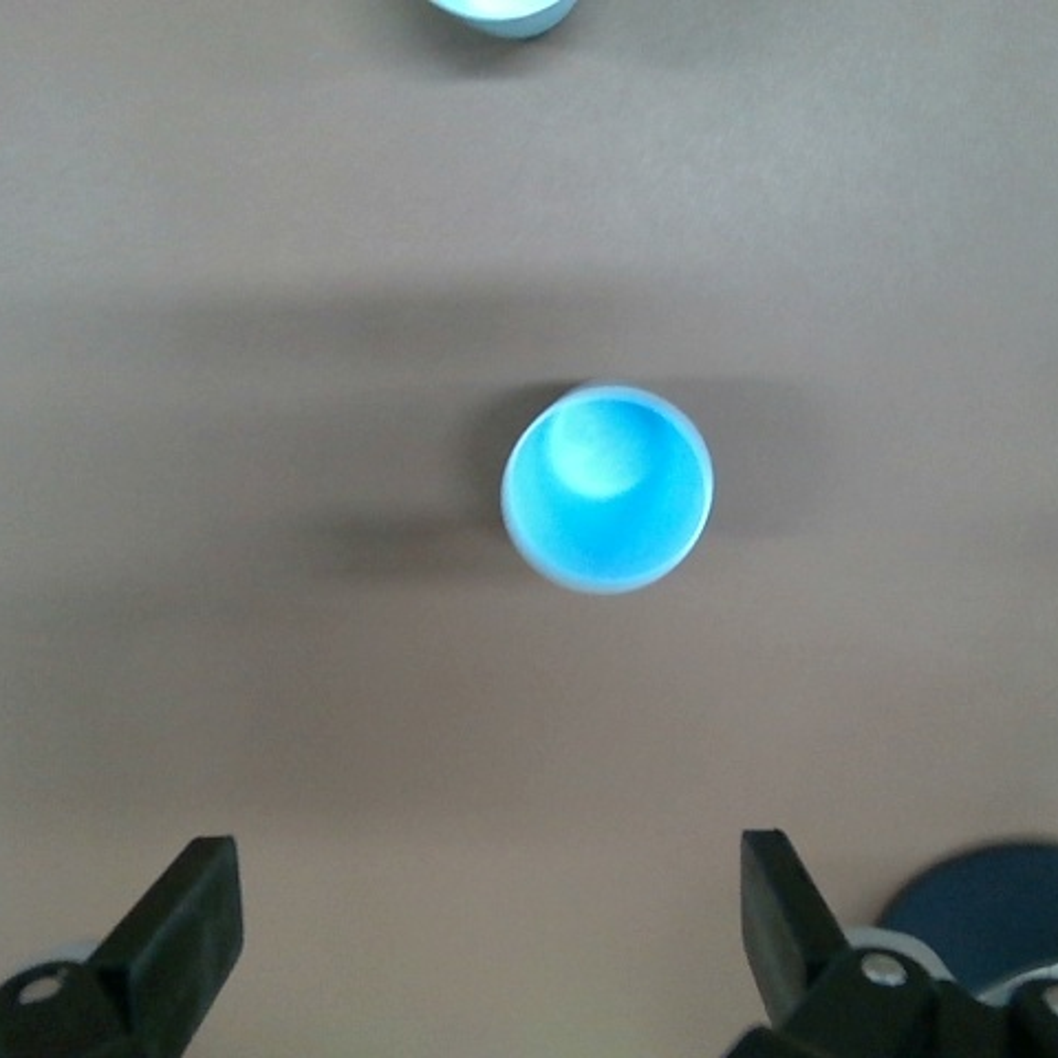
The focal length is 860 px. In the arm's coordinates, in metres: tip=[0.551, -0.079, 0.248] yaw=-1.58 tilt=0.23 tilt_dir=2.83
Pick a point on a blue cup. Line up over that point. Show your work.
Blue cup: at (611, 483)
Where the gripper would land: (554, 499)
Gap right in the picture ≈ 0.026 m
Gap up in the picture ≈ 0.004 m
Picture right, in the arm's axes = (cos(yaw), sin(yaw)) = (cos(-1.58), sin(-1.58)) = (-0.009, -1.000)
Picture up, in the arm's axes = (-sin(yaw), cos(yaw)) = (1.000, -0.009)
Move = gap right × picture right + gap up × picture up = 0.026 × (-0.009, -1.000) + 0.004 × (1.000, -0.009) = (0.004, -0.026) m
Goal = tip + move = (0.551, -0.079) + (0.004, -0.026) = (0.555, -0.105) m
Distance to move = √(0.004² + (-0.026)²) = 0.026 m
Lined up before the move (within 0.02 m)? 0.026 ≥ 0.02, so no
